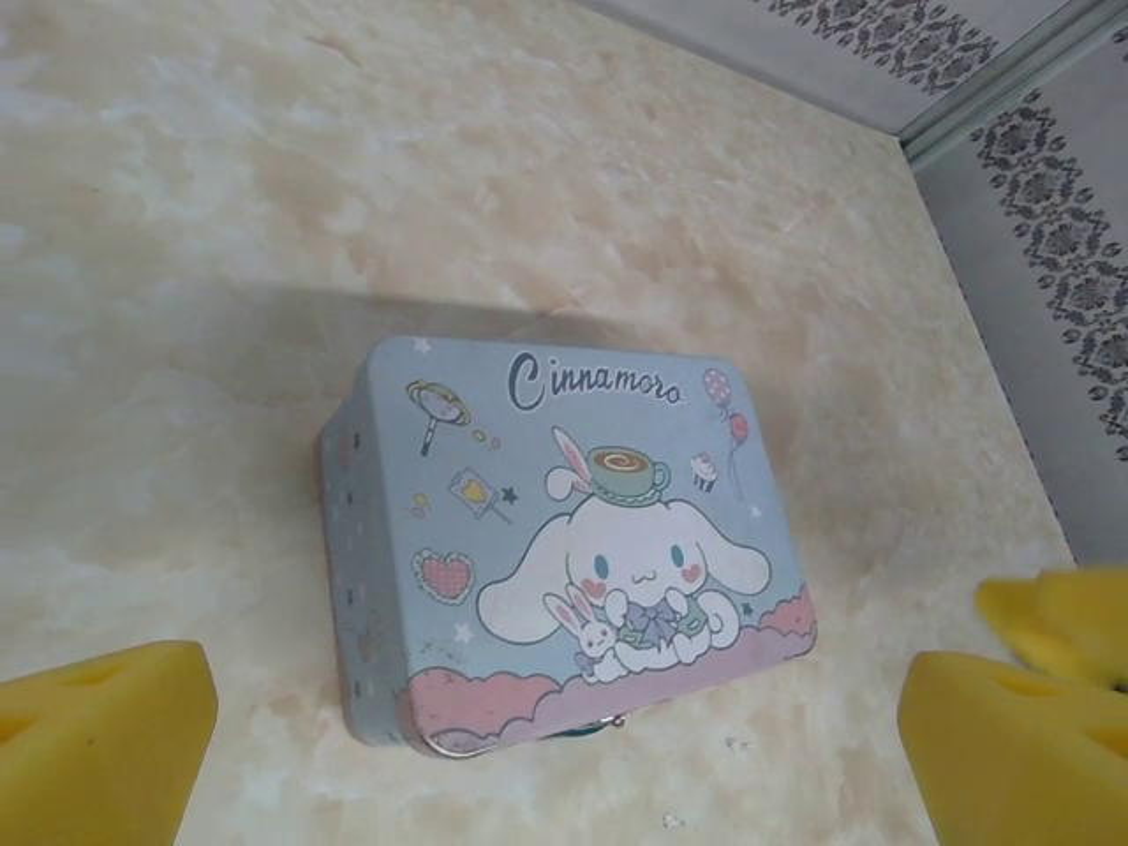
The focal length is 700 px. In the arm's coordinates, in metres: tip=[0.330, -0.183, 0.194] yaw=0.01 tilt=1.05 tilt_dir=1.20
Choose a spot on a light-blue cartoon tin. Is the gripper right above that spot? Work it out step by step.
Light-blue cartoon tin: pixel (557, 541)
Going straight down, the gripper lands at: (261, 739)
Gap right in the picture ≈ 0.066 m
Gap up in the picture ≈ 0.058 m
Picture right, in the arm's axes = (cos(yaw), sin(yaw)) = (cos(0.01), sin(0.01)) = (1.000, 0.010)
Picture up, in the arm's axes = (-sin(yaw), cos(yaw)) = (-0.010, 1.000)
Move = gap right × picture right + gap up × picture up = 0.066 × (1.000, 0.010) + 0.058 × (-0.010, 1.000) = (0.065, 0.059) m
New position = tip + move = (0.330, -0.183) + (0.065, 0.059) = (0.395, -0.124) m
Length of the move = √(0.065² + 0.059²) = 0.088 m
Lined up (within 0.02 m)? 0.088 ≥ 0.02, so no
